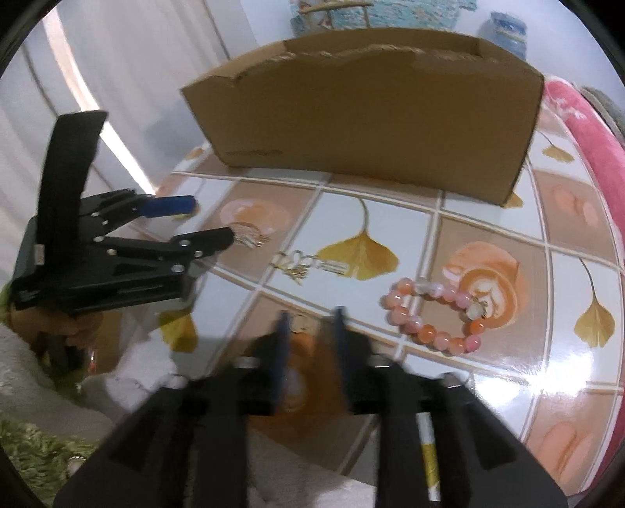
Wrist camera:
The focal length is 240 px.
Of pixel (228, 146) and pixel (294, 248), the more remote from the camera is pixel (228, 146).
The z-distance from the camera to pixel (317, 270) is 156 millimeters.
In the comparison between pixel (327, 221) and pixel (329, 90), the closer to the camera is pixel (329, 90).
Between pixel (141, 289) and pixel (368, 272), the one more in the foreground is pixel (141, 289).
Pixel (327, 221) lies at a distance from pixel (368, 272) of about 52 millimeters.
